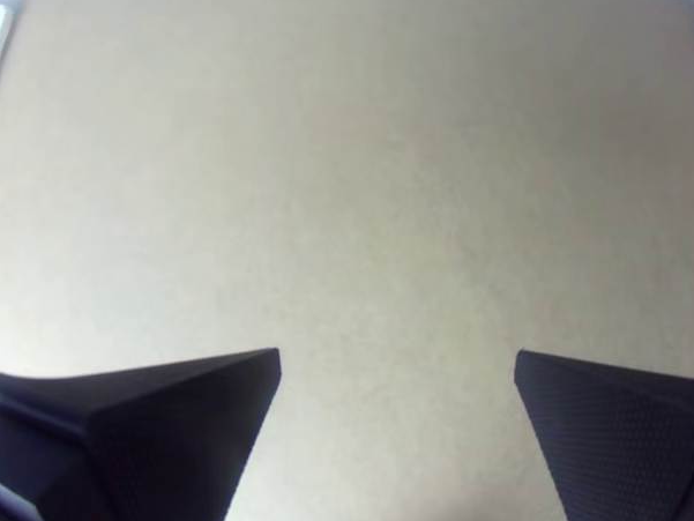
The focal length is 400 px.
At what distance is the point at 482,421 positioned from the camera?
0.245 metres

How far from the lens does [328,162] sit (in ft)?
0.867

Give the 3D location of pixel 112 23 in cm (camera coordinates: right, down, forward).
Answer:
(-21.8, -20.8, 26.4)

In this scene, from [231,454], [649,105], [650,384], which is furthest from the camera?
[649,105]

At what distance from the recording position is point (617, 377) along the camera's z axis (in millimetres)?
62

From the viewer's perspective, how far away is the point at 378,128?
0.275 m

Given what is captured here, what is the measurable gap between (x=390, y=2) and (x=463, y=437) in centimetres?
35.8

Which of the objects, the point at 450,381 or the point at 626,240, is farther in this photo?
the point at 626,240

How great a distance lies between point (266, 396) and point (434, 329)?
0.169m

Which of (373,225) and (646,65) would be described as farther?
(646,65)

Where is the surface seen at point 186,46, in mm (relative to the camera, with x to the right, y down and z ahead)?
(-134, -169, 268)

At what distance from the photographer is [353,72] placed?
28.2cm

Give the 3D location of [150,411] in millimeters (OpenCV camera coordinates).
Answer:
(-32, 24, 56)

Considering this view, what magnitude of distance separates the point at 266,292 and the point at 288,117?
12.3cm

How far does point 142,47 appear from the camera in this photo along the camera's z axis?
264 mm

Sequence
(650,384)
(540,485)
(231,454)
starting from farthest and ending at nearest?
1. (540,485)
2. (231,454)
3. (650,384)

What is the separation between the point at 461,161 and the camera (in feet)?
0.915

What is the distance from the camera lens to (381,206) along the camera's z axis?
26.3cm

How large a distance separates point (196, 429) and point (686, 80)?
2.161 feet

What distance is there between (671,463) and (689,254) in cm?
40.7

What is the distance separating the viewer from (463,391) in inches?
9.74

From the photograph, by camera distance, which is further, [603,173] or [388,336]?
[603,173]

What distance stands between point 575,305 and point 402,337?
0.143 m
